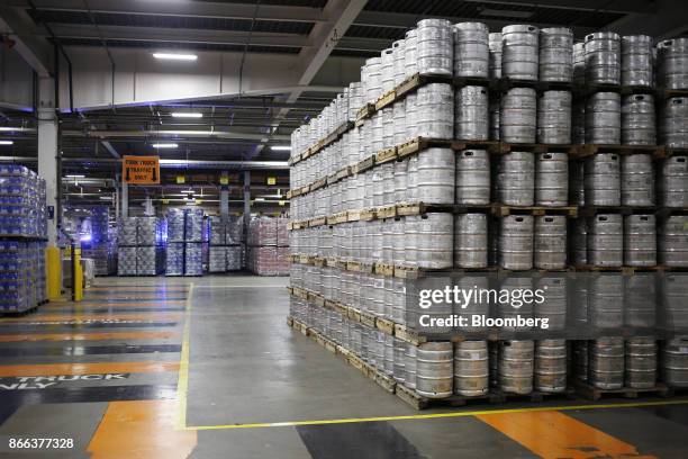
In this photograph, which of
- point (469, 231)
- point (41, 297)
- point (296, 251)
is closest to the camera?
point (469, 231)

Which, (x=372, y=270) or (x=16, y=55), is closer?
(x=372, y=270)

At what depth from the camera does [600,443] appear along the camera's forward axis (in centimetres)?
525

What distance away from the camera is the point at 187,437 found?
5457 millimetres

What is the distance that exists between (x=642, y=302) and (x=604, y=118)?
6.62 ft

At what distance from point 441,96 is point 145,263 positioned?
23.5m

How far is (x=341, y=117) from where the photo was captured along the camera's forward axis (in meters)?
9.04

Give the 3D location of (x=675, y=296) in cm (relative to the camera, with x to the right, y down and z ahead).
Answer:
(357, 72, 685)

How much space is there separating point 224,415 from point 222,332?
5.46 m

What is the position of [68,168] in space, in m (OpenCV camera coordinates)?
(-14.39, -3.19, 33.09)

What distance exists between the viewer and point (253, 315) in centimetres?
1394

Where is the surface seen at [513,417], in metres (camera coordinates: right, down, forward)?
(1.60, 1.78, 5.99)

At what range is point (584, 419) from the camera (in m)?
5.97

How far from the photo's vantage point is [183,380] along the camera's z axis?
767cm

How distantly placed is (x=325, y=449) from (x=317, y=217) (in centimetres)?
559

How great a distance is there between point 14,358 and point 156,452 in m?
5.27

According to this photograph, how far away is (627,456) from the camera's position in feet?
16.3

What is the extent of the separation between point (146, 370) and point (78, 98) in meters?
11.2

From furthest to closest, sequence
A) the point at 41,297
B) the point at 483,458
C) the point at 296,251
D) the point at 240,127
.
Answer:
the point at 240,127 → the point at 41,297 → the point at 296,251 → the point at 483,458

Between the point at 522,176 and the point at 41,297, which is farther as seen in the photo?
the point at 41,297

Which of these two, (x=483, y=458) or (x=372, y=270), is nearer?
(x=483, y=458)

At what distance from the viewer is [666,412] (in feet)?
20.5

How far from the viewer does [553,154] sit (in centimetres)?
661
